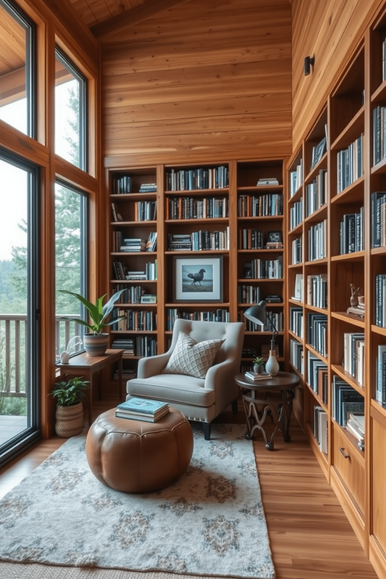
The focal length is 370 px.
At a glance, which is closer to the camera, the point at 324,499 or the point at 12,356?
the point at 324,499

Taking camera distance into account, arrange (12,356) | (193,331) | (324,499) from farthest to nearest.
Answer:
(193,331), (12,356), (324,499)

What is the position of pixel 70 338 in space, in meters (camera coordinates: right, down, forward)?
(-1.22, 0.49, 3.65)

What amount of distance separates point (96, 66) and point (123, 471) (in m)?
4.08

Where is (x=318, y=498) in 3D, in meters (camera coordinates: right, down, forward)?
(0.73, 1.21, 2.12)

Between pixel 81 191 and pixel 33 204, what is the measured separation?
3.22ft

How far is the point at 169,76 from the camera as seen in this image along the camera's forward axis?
400 centimetres

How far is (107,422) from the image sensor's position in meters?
2.25

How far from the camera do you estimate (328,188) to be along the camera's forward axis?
2.22 metres

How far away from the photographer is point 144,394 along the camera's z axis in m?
3.08

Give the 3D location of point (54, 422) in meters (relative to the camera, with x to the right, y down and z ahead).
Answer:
(-1.17, 1.13, 3.09)

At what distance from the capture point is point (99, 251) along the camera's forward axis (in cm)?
403

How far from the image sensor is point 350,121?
1968 mm

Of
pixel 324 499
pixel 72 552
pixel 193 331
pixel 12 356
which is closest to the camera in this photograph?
pixel 72 552

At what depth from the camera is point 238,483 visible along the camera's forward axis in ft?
7.40

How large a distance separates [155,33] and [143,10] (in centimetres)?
25

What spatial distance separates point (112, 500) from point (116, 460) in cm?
24

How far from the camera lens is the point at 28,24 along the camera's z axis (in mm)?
2893

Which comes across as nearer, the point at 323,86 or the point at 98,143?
the point at 323,86

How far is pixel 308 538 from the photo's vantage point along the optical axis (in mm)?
1774

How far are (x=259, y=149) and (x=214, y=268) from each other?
52.5 inches

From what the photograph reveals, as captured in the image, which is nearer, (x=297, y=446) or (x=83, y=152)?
(x=297, y=446)

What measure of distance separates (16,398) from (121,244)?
6.60 ft
